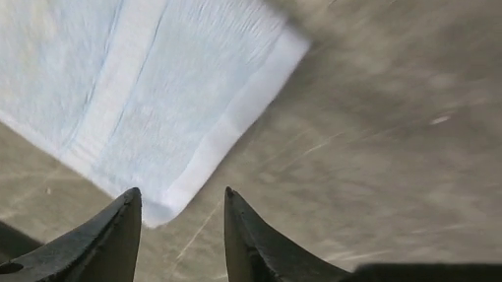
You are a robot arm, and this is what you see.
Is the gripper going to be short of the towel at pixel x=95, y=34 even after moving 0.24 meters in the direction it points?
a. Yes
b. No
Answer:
b.
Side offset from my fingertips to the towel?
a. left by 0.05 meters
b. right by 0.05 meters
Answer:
a.
